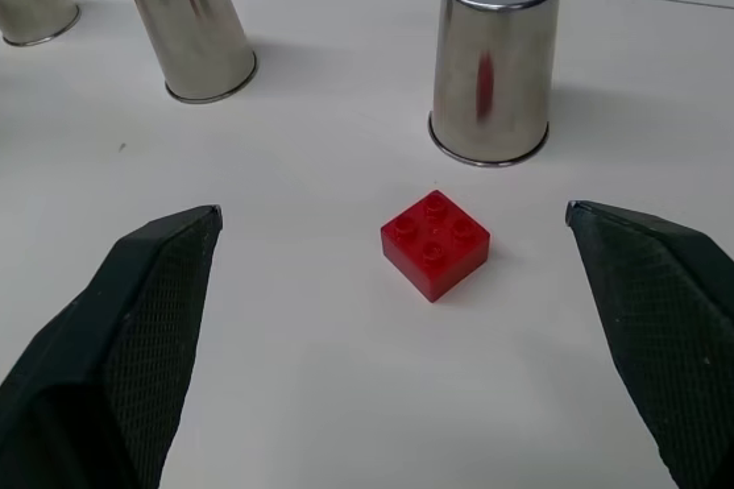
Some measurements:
width (the red block seen at [435, 243]): 33 millimeters.
the red block seen at [435, 243] depth (from camera): 193 millimeters.
